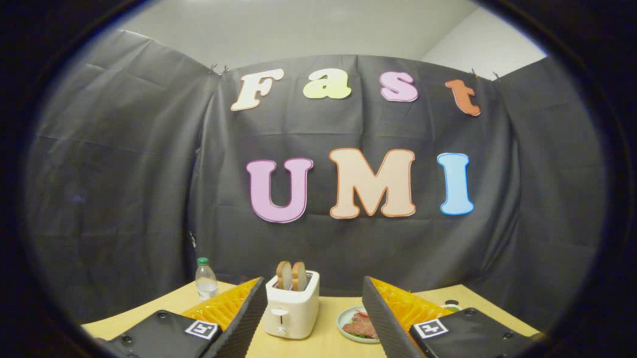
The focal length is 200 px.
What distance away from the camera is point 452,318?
5.2cm

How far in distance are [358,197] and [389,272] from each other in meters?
0.383

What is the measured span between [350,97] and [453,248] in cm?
90.1

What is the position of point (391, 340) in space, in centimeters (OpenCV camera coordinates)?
(3.7, 8.9, 6.0)

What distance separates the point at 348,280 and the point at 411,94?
104.0cm

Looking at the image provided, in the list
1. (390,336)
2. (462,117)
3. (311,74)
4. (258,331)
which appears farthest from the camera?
(311,74)

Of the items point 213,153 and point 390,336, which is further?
point 213,153

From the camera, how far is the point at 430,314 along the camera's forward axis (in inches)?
2.70

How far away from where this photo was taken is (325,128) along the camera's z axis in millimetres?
860

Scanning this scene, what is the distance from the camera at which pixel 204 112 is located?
0.991m

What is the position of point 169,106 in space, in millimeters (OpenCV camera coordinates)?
(-807, -489, 785)

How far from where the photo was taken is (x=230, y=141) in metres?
0.929

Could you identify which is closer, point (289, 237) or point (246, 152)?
point (289, 237)

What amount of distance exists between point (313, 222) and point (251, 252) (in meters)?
0.322

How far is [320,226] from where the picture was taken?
767 millimetres

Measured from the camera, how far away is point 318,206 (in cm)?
78.5

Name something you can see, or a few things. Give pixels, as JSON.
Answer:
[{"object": "light-wood table", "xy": [328, 352]}]

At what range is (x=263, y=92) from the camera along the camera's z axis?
979 mm
